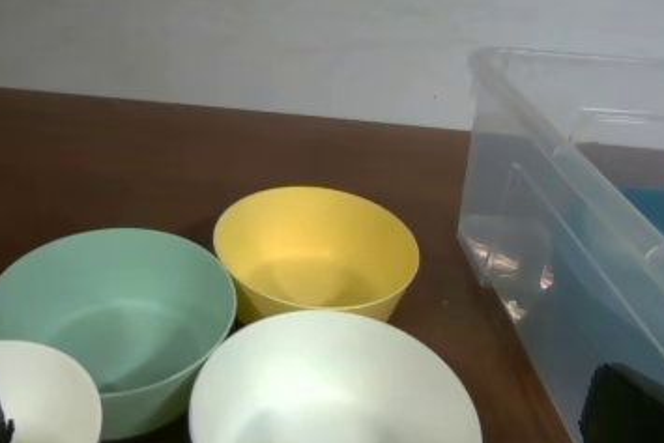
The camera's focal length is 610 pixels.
Operator: lateral offset of the white bowl near x=333, y=408 from the end effector's fingertips.
Robot: Looks like 16 mm right.
Operator: Operator here: in the gripper camera, should I jog up or down to aim at the white bowl near x=333, y=408?
Robot: Camera frame says down.
Operator: how far forward along the approach axis is the white bowl near x=333, y=408 relative to the finger tips
Robot: The white bowl near x=333, y=408: 147 mm.
